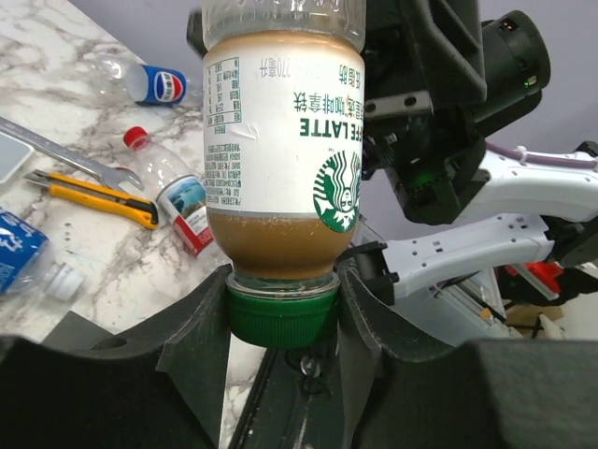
### How far away does the point at (107, 321) sit from the point where this was shot?
36.9 cm

### Does the point at (518, 237) fall at a range of less than 20 cm from the camera?
No

### Looking from the camera, how much further away is the point at (287, 379) than the point at (2, 224)?
15.0 cm

### The point at (324, 36) is how far from the camera?
10.2 cm

